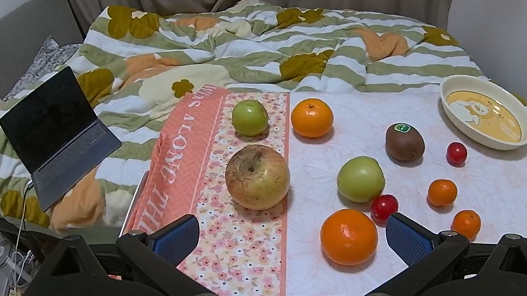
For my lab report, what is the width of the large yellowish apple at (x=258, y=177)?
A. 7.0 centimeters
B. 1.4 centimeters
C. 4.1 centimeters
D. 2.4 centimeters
A.

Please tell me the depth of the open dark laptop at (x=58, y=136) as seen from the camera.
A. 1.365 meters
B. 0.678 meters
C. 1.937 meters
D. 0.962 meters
B.

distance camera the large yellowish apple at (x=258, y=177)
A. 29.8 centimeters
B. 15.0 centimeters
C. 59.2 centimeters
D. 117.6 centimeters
A.

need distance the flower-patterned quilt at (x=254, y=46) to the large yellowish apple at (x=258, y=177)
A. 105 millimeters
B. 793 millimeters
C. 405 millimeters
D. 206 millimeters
B.

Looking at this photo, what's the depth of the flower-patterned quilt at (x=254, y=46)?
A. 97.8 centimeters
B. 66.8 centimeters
A.

